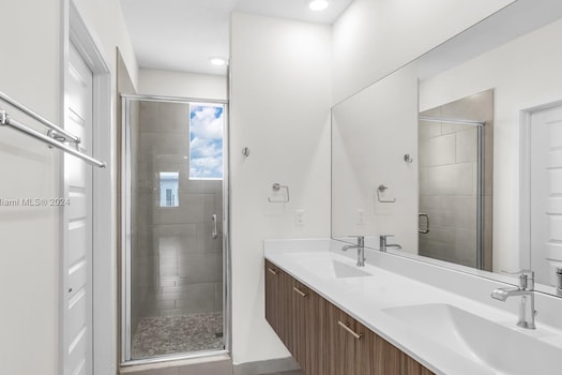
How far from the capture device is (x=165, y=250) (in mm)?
2591

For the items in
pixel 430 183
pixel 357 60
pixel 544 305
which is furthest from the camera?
pixel 357 60

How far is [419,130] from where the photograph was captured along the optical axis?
1891mm

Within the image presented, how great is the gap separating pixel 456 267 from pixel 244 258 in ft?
4.65

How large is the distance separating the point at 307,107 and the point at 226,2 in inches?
35.7

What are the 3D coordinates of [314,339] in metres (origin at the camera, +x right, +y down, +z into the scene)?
(0.15, 0.69, 1.60)

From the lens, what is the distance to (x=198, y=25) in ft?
9.04

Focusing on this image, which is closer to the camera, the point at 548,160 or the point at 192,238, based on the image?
the point at 548,160

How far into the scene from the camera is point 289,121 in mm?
2679

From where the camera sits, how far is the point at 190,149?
2620 millimetres

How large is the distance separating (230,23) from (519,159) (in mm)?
2075

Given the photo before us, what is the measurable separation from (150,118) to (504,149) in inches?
85.9

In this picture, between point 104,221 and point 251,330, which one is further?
point 251,330

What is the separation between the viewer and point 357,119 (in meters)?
2.47

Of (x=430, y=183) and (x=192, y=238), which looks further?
(x=192, y=238)

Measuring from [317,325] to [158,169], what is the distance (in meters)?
1.62

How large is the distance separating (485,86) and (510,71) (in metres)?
0.11

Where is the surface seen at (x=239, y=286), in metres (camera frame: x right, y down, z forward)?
(-0.30, 0.71, 2.51)

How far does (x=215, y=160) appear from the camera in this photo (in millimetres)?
2665

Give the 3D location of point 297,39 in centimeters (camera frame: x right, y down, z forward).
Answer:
(12, -111, 272)

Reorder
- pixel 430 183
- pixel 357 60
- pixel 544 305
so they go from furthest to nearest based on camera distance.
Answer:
pixel 357 60
pixel 430 183
pixel 544 305

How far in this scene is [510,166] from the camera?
1.36 meters

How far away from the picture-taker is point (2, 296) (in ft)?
2.77
